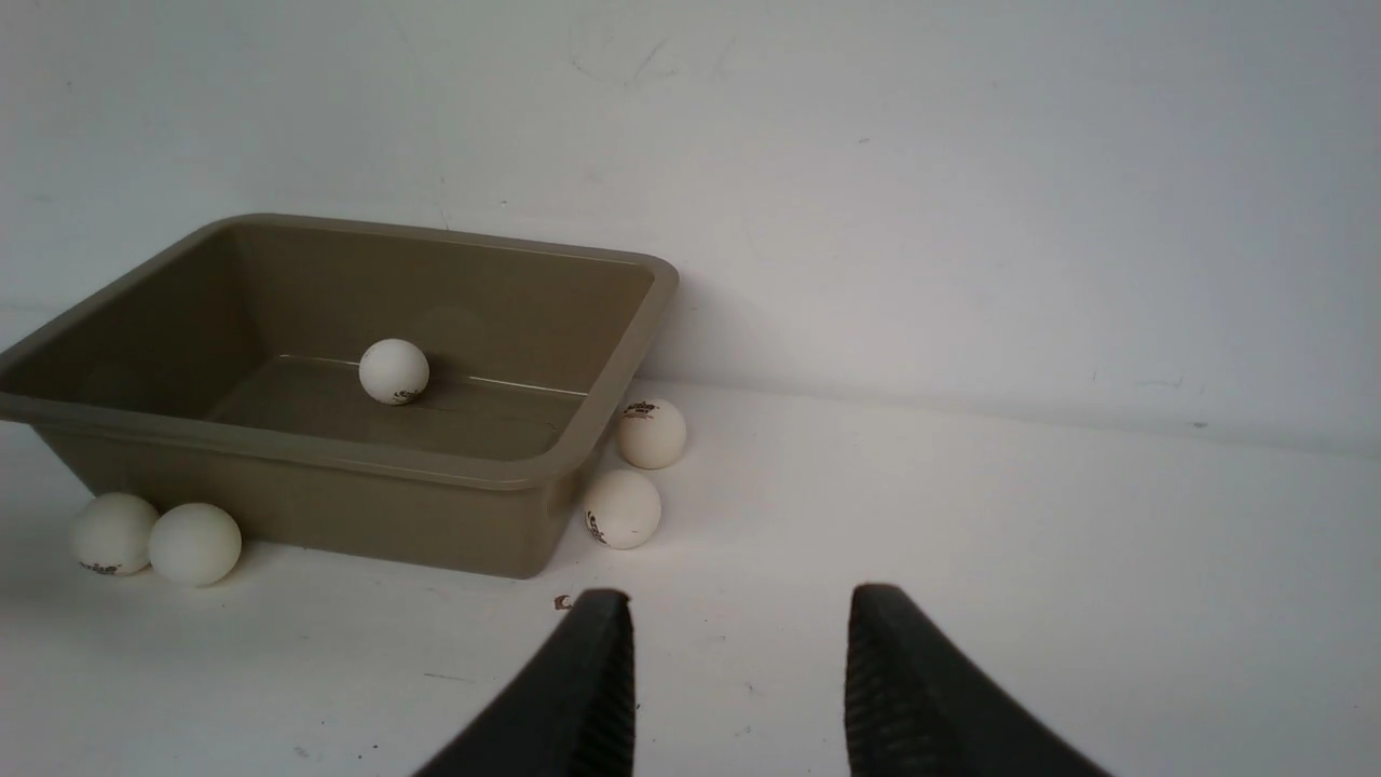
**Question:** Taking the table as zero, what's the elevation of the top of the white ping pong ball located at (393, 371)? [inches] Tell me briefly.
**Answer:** It reaches 2in.

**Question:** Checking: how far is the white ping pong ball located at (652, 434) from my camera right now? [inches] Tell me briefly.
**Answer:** That's 22in.

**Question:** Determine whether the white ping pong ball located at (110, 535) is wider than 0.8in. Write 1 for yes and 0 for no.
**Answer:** 1

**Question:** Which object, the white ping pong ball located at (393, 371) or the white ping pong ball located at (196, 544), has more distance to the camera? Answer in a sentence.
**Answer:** The white ping pong ball located at (393, 371) is the more distant one.

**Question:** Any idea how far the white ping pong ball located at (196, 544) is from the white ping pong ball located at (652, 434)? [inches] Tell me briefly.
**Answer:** 9in or so.

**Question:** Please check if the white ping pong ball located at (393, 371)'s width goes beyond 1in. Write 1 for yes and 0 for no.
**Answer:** 1

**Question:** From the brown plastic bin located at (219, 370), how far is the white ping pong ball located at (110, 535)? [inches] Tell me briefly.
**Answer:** 6in

